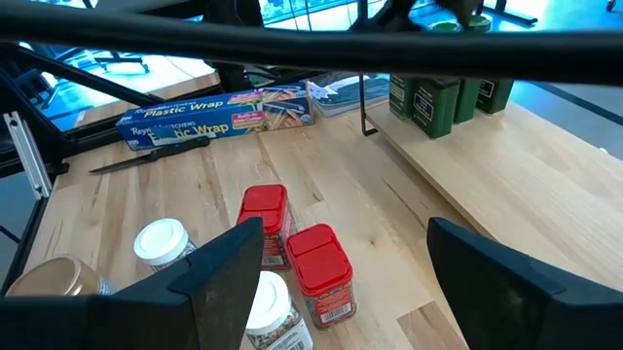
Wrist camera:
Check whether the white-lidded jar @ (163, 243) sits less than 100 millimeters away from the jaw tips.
No
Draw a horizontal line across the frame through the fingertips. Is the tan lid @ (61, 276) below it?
Yes
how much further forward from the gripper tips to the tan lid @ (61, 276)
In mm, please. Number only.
121
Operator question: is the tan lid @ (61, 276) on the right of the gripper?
No
